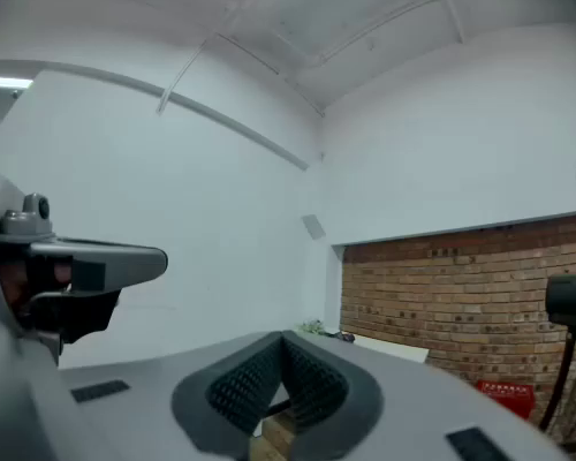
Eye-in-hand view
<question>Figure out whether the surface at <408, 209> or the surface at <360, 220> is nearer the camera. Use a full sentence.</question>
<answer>Comparing the surface at <360, 220> and the surface at <408, 209>, the smaller distance from the camera belongs to the surface at <408, 209>.</answer>
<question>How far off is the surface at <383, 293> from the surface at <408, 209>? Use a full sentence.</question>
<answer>The straight-line distance between the surface at <408, 209> and the surface at <383, 293> is 61.3 centimeters.</answer>
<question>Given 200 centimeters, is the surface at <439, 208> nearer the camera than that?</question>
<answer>yes</answer>
